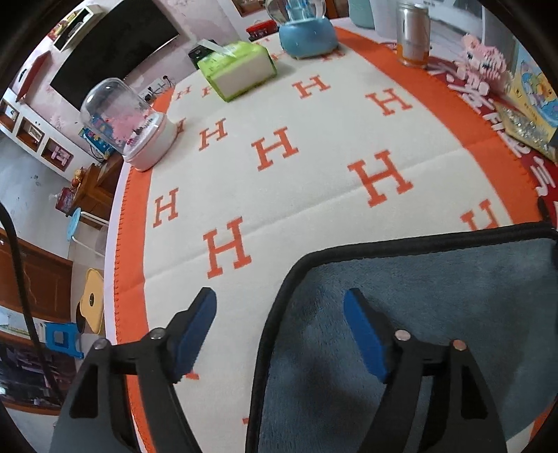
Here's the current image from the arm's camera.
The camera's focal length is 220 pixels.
(1) Is it the grey-blue plush towel seen at [436, 314] or the spot at [274, 298] that's closer to the camera? Tell me briefly.
Solution: The grey-blue plush towel seen at [436, 314], I think.
(2) the camera and the pink snow globe seen at [139, 129] more than 17 cm apart?
Solution: Yes.
(3) Guess how far the spot at [336, 175] is from the lens. Tell me briefly.
Solution: About 17.4 cm from the camera.
(4) Relative to the camera, is the green tissue pack seen at [237, 69] nearer than the spot at [305, 383]?
Solution: No.
(5) Is the spot at [141, 200] more than 10 cm from where the picture was taken?
Solution: Yes.
(6) Report the depth value at the spot at [292, 397]. Tell me briefly.
Solution: The spot at [292, 397] sits about 11.5 cm away.
(7) From where this photo was taken, how far away is the spot at [420, 199]? Tell me briefly.
Solution: Roughly 14.2 cm.
